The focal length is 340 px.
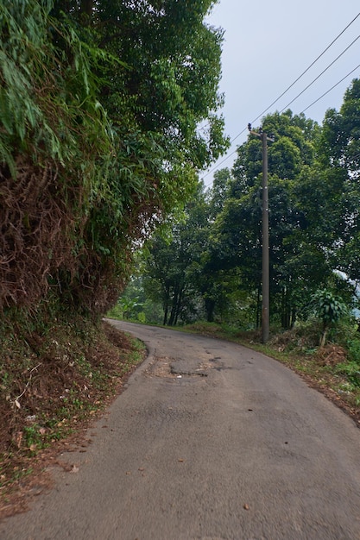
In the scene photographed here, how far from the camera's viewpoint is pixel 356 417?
5156 mm

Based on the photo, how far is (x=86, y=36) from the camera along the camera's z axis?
231 inches

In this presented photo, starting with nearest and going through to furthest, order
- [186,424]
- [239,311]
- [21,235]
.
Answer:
[21,235] < [186,424] < [239,311]

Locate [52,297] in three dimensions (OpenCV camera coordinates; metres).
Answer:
(-2.24, 0.48, 5.96)

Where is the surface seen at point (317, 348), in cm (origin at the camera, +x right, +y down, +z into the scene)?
(441, 254, 1090)

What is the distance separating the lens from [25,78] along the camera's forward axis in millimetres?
3273

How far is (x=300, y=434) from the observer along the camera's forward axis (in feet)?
14.4

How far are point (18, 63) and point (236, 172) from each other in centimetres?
1599

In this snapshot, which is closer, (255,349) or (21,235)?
(21,235)

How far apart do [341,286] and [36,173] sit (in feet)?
41.9

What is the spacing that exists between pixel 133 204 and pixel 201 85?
335 cm

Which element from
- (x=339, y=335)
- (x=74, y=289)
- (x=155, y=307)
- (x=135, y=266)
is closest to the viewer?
(x=74, y=289)

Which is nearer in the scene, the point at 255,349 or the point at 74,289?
the point at 74,289

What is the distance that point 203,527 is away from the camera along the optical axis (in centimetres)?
251

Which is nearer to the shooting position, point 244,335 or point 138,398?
point 138,398

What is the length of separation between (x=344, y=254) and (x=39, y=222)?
1183 centimetres

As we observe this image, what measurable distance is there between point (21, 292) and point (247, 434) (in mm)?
3339

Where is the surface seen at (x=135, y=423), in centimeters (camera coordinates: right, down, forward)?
(-59, 205, 453)

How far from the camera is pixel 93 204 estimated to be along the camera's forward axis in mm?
4941

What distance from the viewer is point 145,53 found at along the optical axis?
717cm

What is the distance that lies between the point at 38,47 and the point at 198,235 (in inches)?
708

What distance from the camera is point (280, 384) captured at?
23.2ft

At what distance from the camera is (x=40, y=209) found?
155 inches
